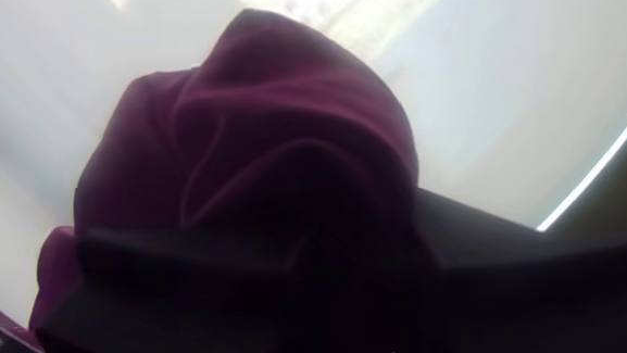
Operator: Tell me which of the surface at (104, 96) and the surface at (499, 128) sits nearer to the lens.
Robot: The surface at (104, 96)
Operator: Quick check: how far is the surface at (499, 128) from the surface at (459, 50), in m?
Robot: 0.144 m
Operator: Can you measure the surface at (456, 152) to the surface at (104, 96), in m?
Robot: 0.450 m
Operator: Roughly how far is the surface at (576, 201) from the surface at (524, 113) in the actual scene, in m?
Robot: 0.290 m
